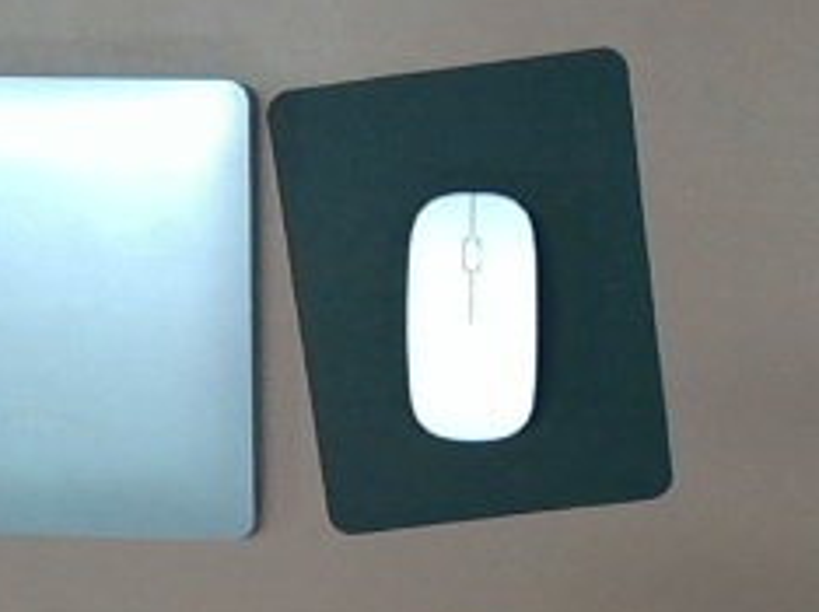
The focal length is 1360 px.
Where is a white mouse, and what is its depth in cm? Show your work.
Pixel: (474, 285)
Endpoints: (472, 194), (472, 442)
Apparent size = 442 - 194 = 248 px
Physical size ≈ 11.2 cm
Depth = focal length · physical size / apparent size = 1360 · 11.2 / 248 = 61.4 cm
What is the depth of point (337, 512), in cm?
65.0
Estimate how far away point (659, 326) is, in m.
0.633
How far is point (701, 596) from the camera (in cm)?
65.4
